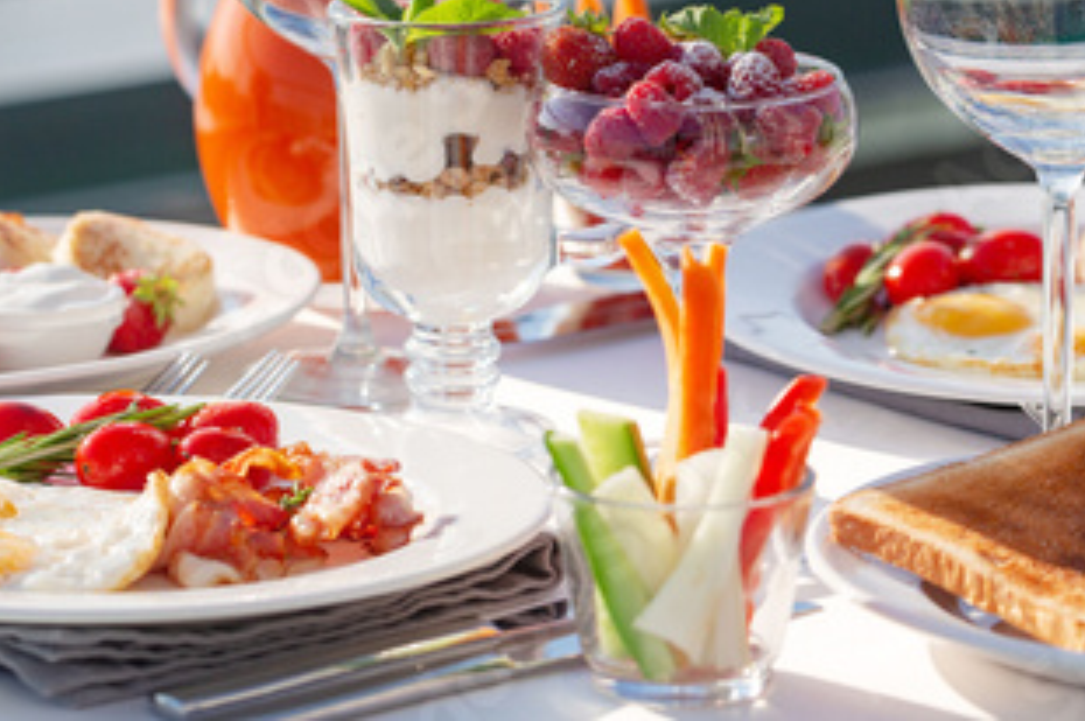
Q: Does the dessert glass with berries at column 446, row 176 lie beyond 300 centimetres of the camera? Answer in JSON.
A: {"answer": false}
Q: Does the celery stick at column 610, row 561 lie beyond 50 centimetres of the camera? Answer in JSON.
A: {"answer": true}
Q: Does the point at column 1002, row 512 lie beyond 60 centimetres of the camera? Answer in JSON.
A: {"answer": true}
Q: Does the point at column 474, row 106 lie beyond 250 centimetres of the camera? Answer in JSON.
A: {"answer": false}
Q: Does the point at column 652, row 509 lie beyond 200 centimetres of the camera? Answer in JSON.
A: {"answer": false}
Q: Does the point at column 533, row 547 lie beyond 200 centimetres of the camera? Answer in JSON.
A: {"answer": false}
